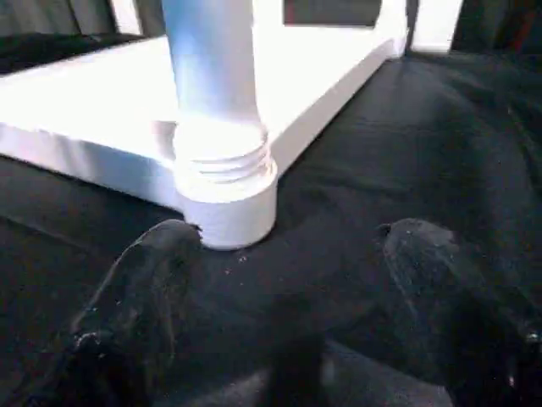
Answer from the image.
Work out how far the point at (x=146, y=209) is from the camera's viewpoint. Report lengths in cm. It's 22.2 centimetres away.
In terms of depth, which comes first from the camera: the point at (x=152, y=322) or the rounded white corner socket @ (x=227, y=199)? It's the point at (x=152, y=322).
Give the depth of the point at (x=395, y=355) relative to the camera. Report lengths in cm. Maybe 13.5 centimetres.
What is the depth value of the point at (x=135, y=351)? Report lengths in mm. Approximately 64 millimetres.
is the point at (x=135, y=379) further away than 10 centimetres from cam No.
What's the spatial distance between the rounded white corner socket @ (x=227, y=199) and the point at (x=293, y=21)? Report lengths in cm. Around 65.0 centimetres, point to point.
